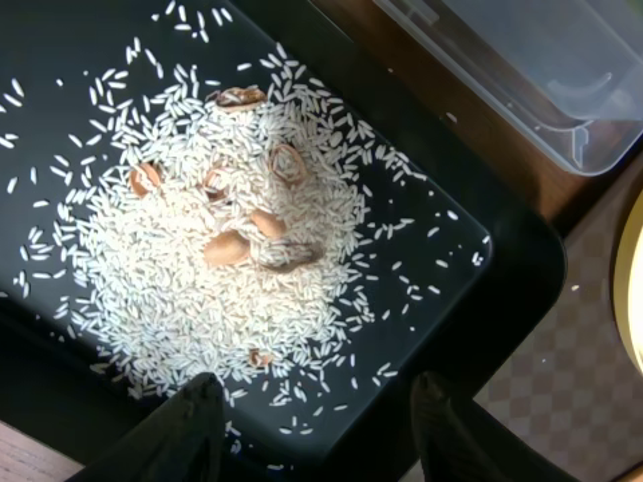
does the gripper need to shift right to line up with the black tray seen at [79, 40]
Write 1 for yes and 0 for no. 0
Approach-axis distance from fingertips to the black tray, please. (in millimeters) ~116 millimetres
